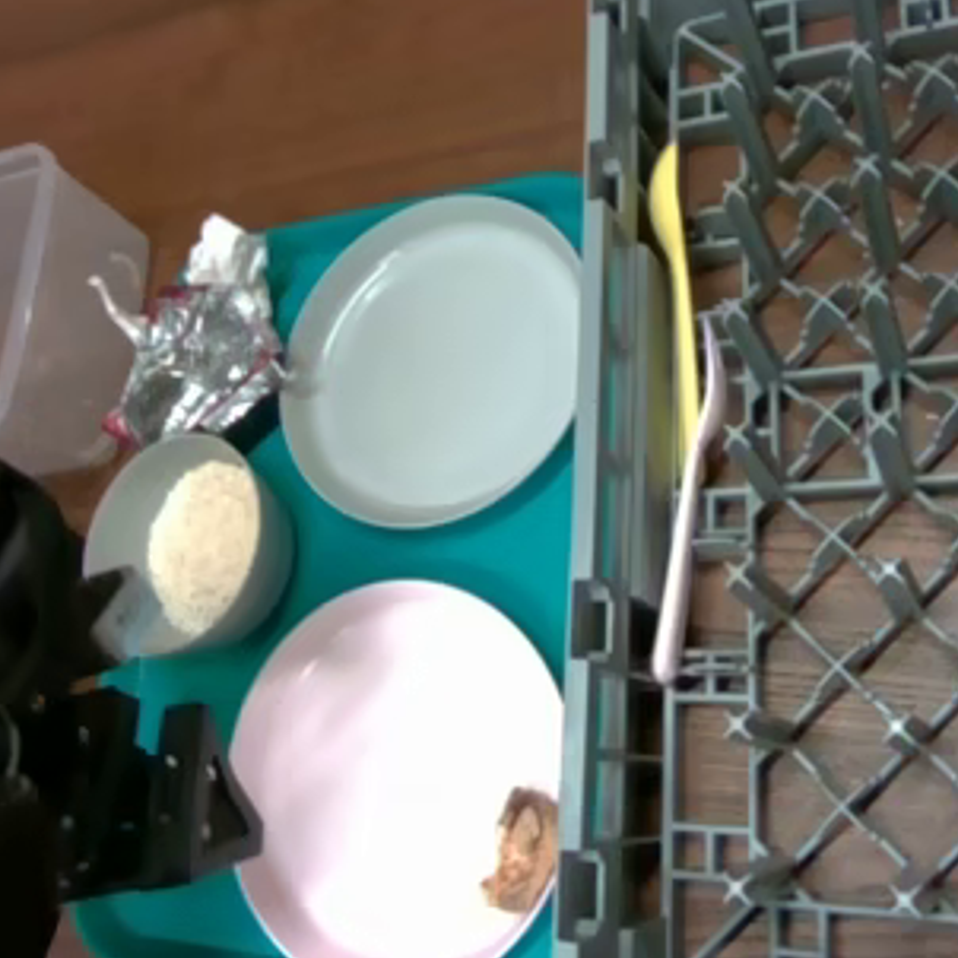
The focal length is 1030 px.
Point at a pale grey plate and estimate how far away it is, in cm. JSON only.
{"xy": [436, 334], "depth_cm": 56.5}
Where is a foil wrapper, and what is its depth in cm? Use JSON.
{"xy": [210, 353], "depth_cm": 56.9}
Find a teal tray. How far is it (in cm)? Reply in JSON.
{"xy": [176, 934], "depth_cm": 52.5}
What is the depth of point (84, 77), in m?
0.78
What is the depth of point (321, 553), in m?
0.56
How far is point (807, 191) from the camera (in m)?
0.47
